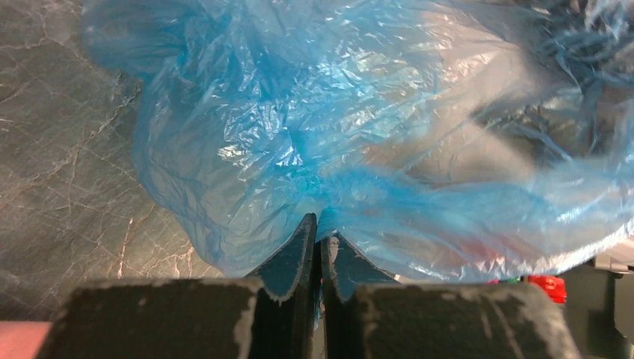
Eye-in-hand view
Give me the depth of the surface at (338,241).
0.108 m

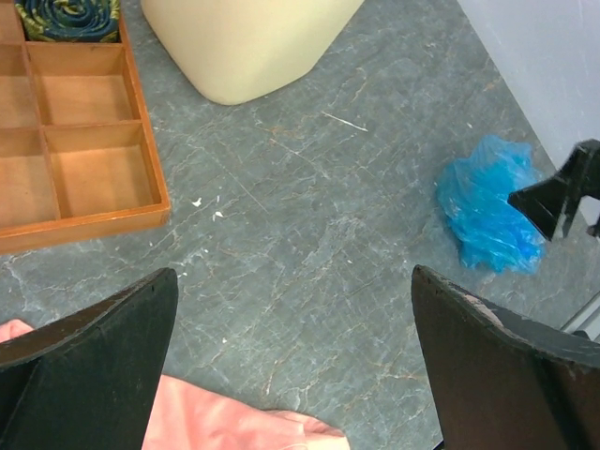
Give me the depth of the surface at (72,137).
0.363 m

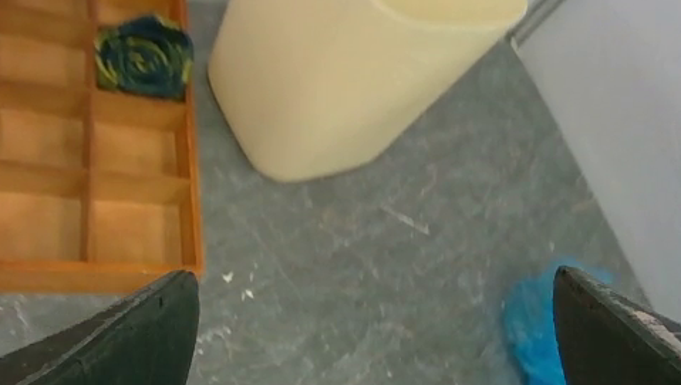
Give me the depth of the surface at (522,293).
0.691 m

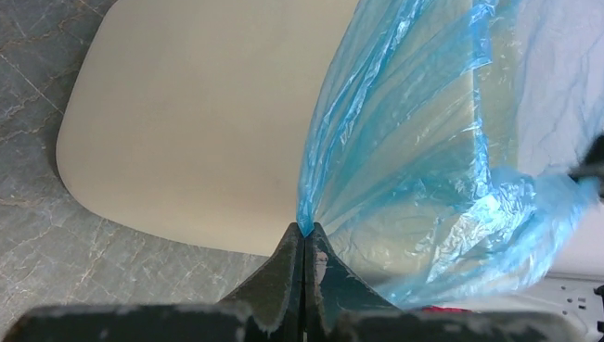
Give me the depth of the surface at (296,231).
0.130 m

